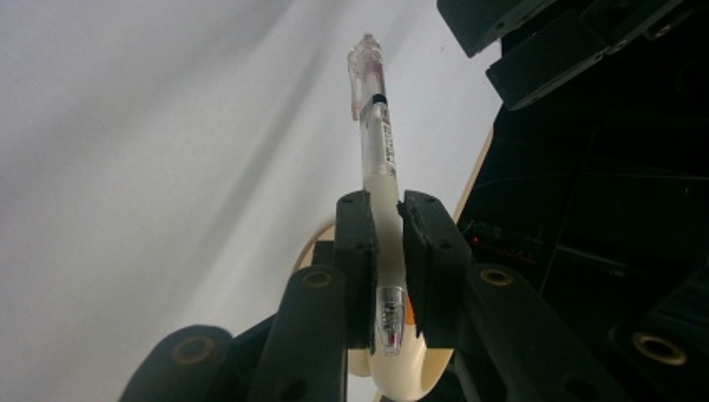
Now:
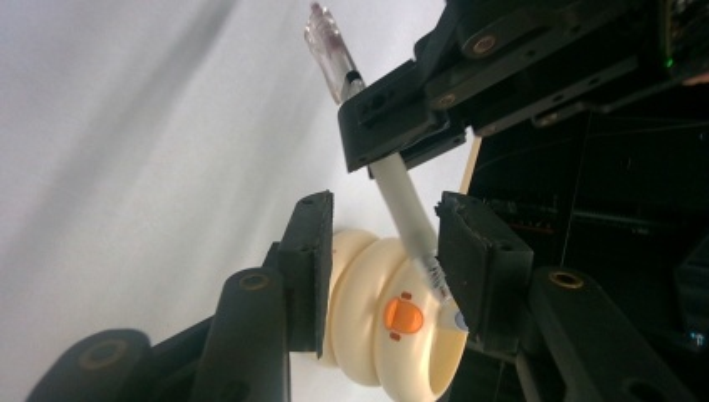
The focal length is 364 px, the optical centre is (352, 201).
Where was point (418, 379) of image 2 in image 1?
[410, 375]
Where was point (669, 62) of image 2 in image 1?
moved
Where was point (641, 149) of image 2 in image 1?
[629, 194]
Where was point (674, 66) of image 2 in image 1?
moved
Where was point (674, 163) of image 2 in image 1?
[658, 212]
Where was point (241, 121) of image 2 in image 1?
[272, 92]
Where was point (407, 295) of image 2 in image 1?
hidden
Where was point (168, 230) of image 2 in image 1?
[185, 187]
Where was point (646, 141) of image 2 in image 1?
[635, 187]
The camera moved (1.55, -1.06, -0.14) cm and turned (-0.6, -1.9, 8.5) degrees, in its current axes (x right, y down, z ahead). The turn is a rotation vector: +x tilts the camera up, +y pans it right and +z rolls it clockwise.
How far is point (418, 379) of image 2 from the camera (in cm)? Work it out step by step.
In image 1: (410, 375)
Lens distortion: small
With the camera's turn undone = (410, 375) rotated by (0.6, 1.9, -8.5) degrees = (447, 360)
Disparity in x = 447 - 418 = 29 px
Pixels from centre = 447 - 352 = 95 px
Depth = (focal length * move right - pixels from centre * move ahead) / disparity = (364 * 1.55 - 95 * (-0.14)) / 29 = (564.2 - (-13.3)) / 29 = 577.5 / 29 = 19.9 cm
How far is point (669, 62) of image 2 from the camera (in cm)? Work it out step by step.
In image 1: it moved, so can't triangulate
Depth by eye: about 9.8 cm
